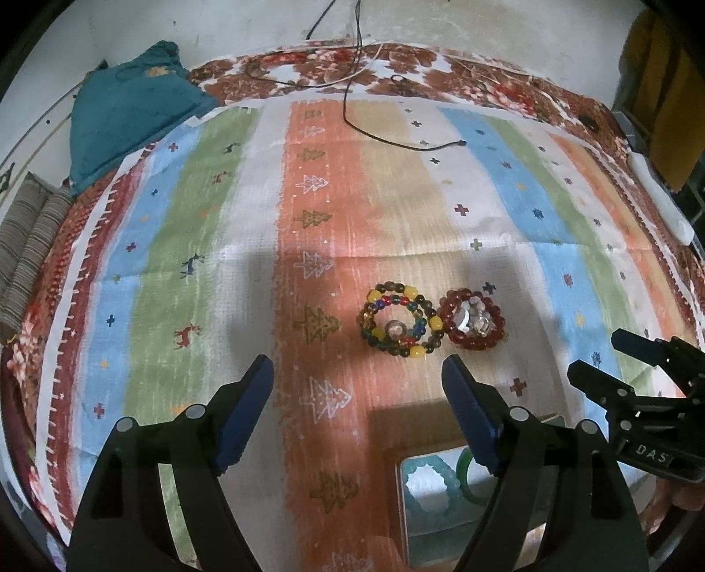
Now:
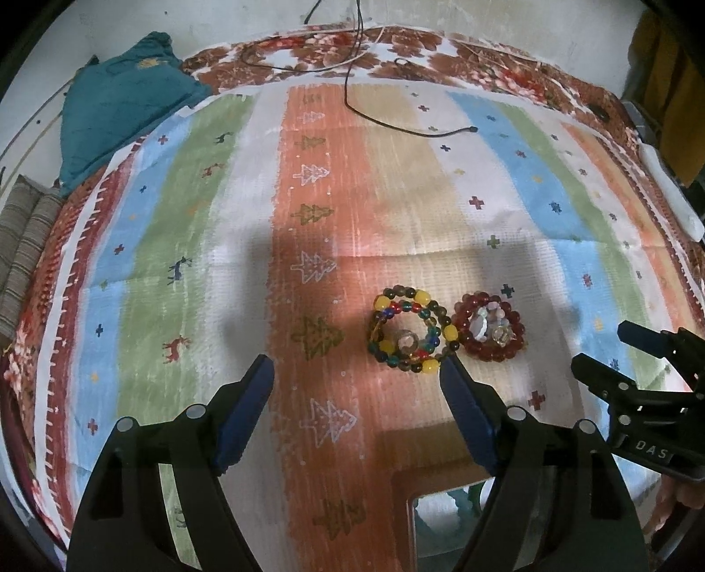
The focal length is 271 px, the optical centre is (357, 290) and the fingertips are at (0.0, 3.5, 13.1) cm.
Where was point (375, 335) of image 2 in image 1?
[368, 323]
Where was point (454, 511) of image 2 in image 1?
[443, 490]
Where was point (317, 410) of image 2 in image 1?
[315, 388]
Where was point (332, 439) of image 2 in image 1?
[329, 415]
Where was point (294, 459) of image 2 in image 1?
[293, 432]
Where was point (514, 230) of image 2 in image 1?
[496, 234]
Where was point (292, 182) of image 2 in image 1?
[295, 191]
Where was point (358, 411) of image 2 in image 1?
[352, 390]
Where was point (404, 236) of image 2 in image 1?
[395, 239]
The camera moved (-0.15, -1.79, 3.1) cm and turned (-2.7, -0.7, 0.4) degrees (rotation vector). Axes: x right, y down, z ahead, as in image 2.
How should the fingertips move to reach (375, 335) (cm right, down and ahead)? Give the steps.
In image 1: (368, 323)
Lens distortion: small
Corrected for the turn = (368, 323) rotated by (2.7, 0.7, -0.4) degrees = (371, 310)
Parallax in y = 310 - 335 = -25 px
Pixels from centre = 310 - 290 = 20 px
Depth = (focal length * move down - pixels from centre * move ahead) / parallax = (271 * (-1.79) - 20 * 3.1) / (-25) = (-485.09 - 62) / (-25) = -547.09 / (-25) = 21.9 cm
Right of the camera = (x - centre x) * depth / focal length = (375 - 357) * 21.9 / 271 = 1.5 cm
Down from the camera = (y - centre y) * depth / focal length = (335 - 290) * 21.9 / 271 = 3.6 cm
From the fingertips = (right, down, depth) - fingertips = (1.5, 3.6, 21.9) - (0.0, 3.5, 13.1) = (1.5, 0.1, 8.8) cm
Between the fingers? no
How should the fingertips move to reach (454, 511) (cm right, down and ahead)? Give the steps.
In image 1: (443, 490)
Lens distortion: too large to triangulate
Estimated depth: about 15.5 cm
Right of the camera: about 7.9 cm
Down from the camera: about 18.0 cm
From the fingertips = (right, down, depth) - fingertips = (7.9, 18.0, 15.5) - (0.0, 3.5, 13.1) = (7.9, 14.5, 2.4) cm
Between the fingers? no
